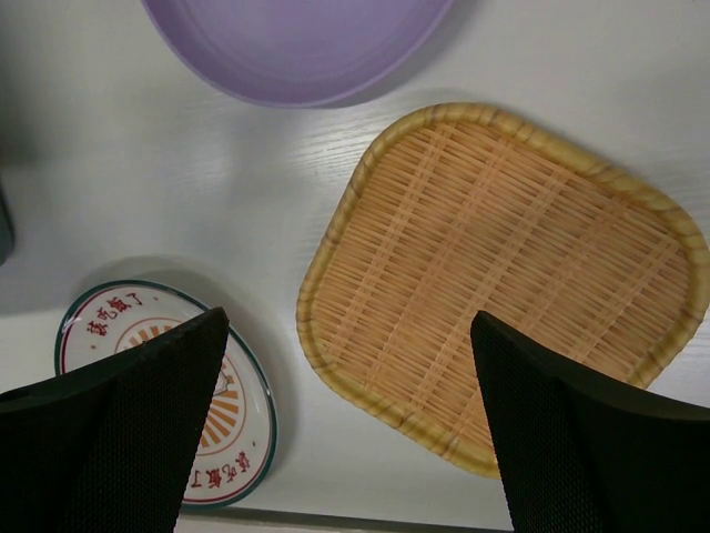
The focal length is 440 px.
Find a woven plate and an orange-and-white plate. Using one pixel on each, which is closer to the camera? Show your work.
Woven plate: pixel (469, 211), depth ≈ 24.7 cm
Orange-and-white plate: pixel (114, 317), depth ≈ 33.7 cm
Comparison: 24.7 < 33.7
Answer: woven plate
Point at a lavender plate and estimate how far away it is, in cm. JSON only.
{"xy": [270, 52], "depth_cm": 25.8}
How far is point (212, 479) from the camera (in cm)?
35.3
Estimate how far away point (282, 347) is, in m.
0.316
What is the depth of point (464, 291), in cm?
26.4
